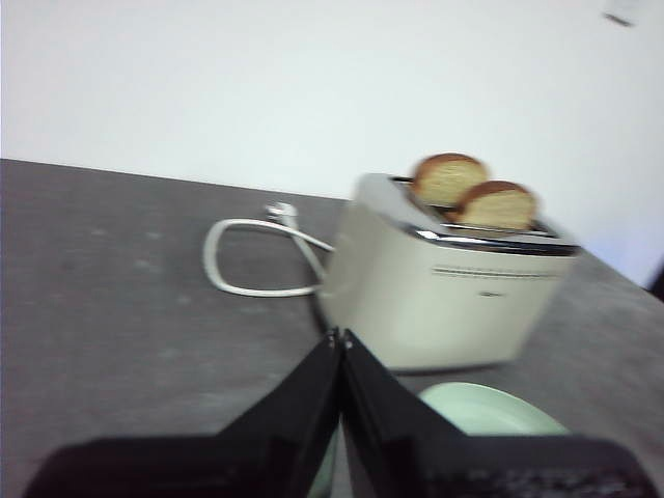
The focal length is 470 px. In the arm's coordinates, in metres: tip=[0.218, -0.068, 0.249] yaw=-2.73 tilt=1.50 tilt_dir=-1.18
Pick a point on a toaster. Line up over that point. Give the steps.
Toaster: pixel (446, 296)
Going straight down, the gripper lands: below the picture
Gap right in the picture ≈ 0.141 m
Gap up in the picture ≈ 0.285 m
Picture right, in the arm's axes = (cos(yaw), sin(yaw)) = (cos(-2.73), sin(-2.73)) = (-0.916, -0.400)
Picture up, in the arm's axes = (-sin(yaw), cos(yaw)) = (0.400, -0.916)
Move = gap right * picture right + gap up * picture up = 0.141 * (-0.916, -0.400) + 0.285 * (0.400, -0.916) = (-0.015, -0.317) m
Target = tip + move = (0.218, -0.068) + (-0.015, -0.317) = (0.203, -0.385) m
Length of the move = sqrt((-0.015)^2 + (-0.317)^2) = 0.317 m
Lined up already (within 0.02 m)? 0.317 >= 0.02, so no
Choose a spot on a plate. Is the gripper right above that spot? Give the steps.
Plate: pixel (488, 408)
Going straight down, the gripper lands: below the picture
Gap right in the picture ≈ 0.224 m
Gap up in the picture ≈ 0.268 m
Picture right, in the arm's axes = (cos(yaw), sin(yaw)) = (cos(-2.73), sin(-2.73)) = (-0.916, -0.400)
Picture up, in the arm's axes = (-sin(yaw), cos(yaw)) = (0.400, -0.916)
Move = gap right * picture right + gap up * picture up = 0.224 * (-0.916, -0.400) + 0.268 * (0.400, -0.916) = (-0.098, -0.335) m
Target = tip + move = (0.218, -0.068) + (-0.098, -0.335) = (0.120, -0.403) m
Length of the move = sqrt((-0.098)^2 + (-0.335)^2) = 0.349 m
Lined up (within 0.02 m)? 0.349 >= 0.02, so no
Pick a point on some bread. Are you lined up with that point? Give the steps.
Bread: pixel (498, 203)
Going straight down, the gripper lands: below the picture
Gap right in the picture ≈ 0.168 m
Gap up in the picture ≈ 0.324 m
Picture right, in the arm's axes = (cos(yaw), sin(yaw)) = (cos(-2.73), sin(-2.73)) = (-0.916, -0.400)
Picture up, in the arm's axes = (-sin(yaw), cos(yaw)) = (0.400, -0.916)
Move = gap right * picture right + gap up * picture up = 0.168 * (-0.916, -0.400) + 0.324 * (0.400, -0.916) = (-0.024, -0.364) m
Target = tip + move = (0.218, -0.068) + (-0.024, -0.364) = (0.194, -0.432) m
Length of the move = sqrt((-0.024)^2 + (-0.364)^2) = 0.365 m
Lined up (within 0.02 m)? 0.365 >= 0.02, so no
